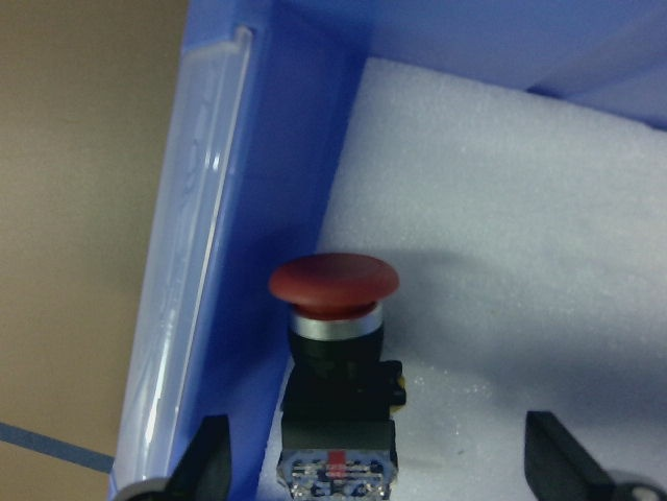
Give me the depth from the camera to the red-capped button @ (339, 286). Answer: approximately 13.5 cm
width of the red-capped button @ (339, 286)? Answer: approximately 3.7 cm
